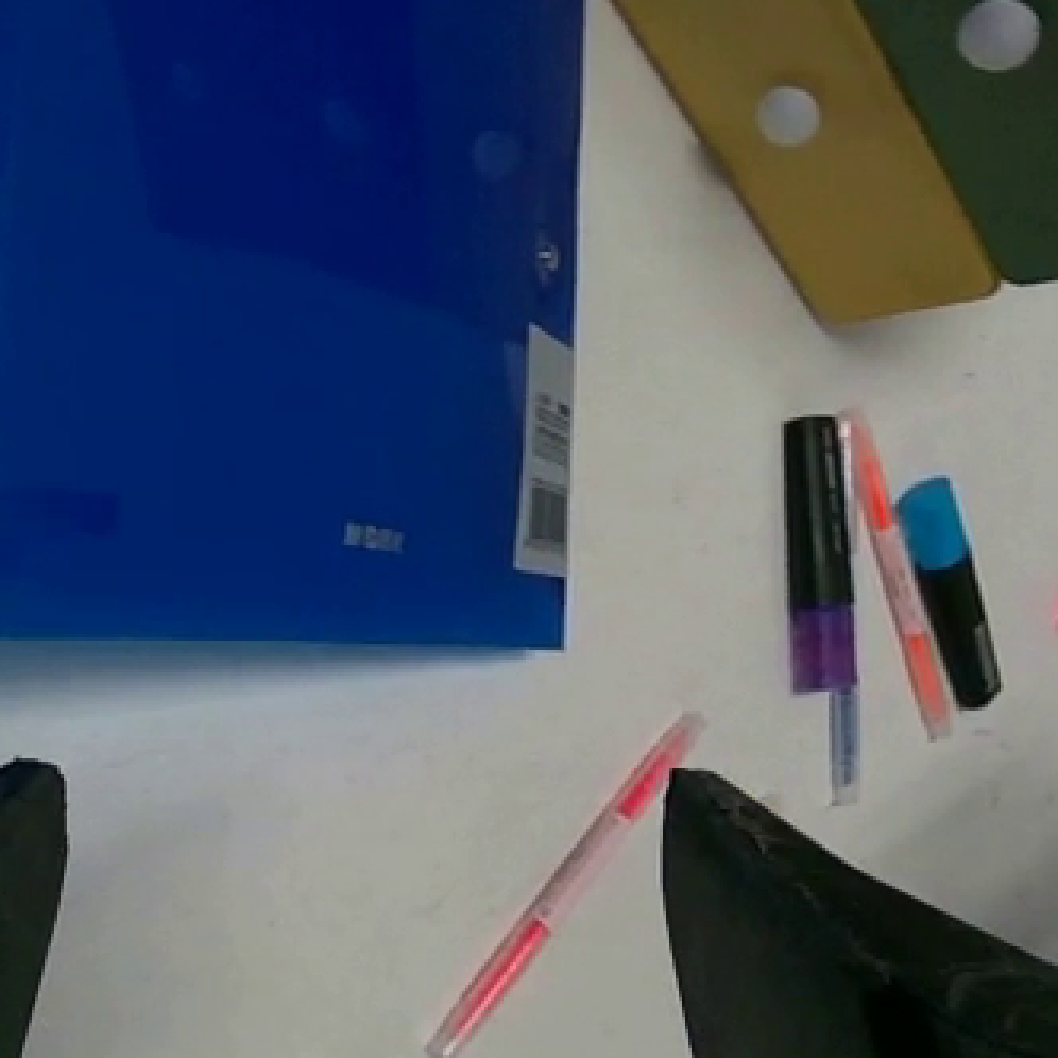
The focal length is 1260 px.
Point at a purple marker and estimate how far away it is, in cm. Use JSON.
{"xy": [814, 450], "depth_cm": 47.8}
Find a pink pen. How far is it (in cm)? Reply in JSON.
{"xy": [594, 849], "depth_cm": 42.4}
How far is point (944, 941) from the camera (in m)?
0.091
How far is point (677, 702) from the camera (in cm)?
45.1
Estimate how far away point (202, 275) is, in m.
0.239
